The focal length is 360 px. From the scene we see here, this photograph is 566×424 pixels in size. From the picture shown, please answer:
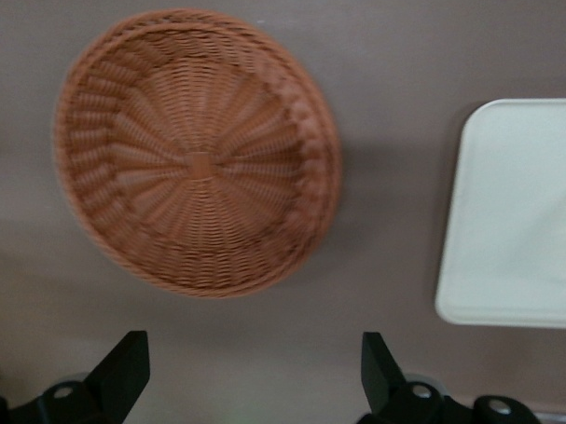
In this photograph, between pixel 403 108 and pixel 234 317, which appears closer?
pixel 403 108

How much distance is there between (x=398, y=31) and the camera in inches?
13.92

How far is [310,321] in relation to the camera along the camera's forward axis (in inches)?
18.79

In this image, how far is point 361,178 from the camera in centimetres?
40.6

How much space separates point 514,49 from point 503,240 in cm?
20.3

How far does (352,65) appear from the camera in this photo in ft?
1.206

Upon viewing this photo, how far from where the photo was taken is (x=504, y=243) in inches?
16.30

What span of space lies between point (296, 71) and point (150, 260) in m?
0.269

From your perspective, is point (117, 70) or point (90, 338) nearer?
point (117, 70)

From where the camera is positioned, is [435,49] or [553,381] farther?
[553,381]

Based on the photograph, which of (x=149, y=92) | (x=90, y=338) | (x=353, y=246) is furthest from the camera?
(x=90, y=338)

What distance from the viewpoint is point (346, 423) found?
0.533 metres

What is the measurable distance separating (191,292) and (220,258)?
0.171 feet

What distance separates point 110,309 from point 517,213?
532 mm

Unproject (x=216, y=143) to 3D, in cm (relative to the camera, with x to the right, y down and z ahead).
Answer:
(-7.1, -7.4, 39.1)

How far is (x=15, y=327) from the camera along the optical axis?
20.88 inches

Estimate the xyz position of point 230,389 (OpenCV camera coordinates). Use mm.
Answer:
(-78, 264, 532)

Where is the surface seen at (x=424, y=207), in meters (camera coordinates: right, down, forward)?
(0.162, -0.005, 0.411)

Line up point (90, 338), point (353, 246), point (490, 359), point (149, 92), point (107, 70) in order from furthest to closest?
1. point (90, 338)
2. point (490, 359)
3. point (353, 246)
4. point (149, 92)
5. point (107, 70)

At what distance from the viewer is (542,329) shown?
449mm

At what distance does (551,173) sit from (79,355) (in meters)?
0.664

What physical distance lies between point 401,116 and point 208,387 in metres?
0.460

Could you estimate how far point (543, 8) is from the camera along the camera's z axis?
0.337 meters
